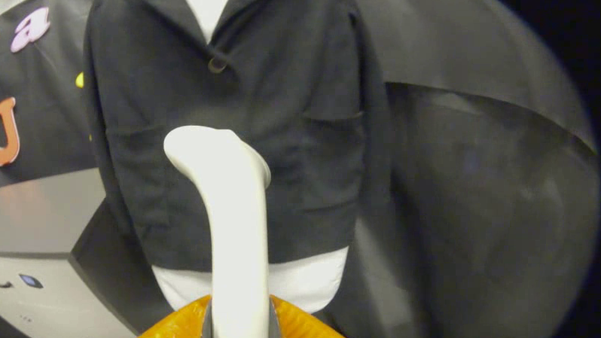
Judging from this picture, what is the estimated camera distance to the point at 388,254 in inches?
31.04

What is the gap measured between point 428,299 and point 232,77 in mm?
862

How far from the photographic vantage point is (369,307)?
90.4cm

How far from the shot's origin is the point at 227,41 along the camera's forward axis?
0.824 ft

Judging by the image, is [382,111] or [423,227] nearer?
[382,111]

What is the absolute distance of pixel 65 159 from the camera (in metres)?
0.541

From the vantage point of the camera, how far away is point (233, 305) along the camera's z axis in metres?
0.097

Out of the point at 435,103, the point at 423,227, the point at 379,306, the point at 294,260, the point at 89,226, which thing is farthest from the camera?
the point at 379,306

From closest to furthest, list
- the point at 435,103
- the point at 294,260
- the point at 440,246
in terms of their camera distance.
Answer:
the point at 294,260, the point at 435,103, the point at 440,246

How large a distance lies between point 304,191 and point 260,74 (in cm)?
18.3

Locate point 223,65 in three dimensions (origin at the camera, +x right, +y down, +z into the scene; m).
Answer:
(-0.082, -0.146, 0.254)

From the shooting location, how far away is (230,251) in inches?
4.56

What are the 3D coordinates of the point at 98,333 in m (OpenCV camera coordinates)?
(-0.365, 0.351, 0.224)

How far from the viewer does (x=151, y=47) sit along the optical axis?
21.9cm

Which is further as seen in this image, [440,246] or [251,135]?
[440,246]

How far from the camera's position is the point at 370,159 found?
38.4 centimetres

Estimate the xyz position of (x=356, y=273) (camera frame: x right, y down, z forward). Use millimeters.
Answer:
(273, 513, 968)

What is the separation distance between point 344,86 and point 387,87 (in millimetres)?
378

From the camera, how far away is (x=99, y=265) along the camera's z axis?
0.705ft

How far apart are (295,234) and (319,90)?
0.747 feet

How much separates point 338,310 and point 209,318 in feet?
4.063

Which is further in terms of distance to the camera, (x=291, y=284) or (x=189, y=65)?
(x=291, y=284)

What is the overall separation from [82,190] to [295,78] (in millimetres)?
412
